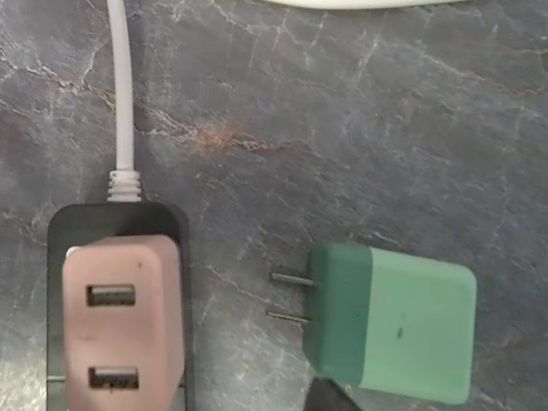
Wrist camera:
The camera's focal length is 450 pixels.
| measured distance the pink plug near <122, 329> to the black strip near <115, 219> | 0.053 m |
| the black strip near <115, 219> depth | 0.152 m |
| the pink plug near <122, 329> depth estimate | 0.108 m |
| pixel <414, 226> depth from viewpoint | 0.196 m |
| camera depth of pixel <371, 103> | 0.195 m |
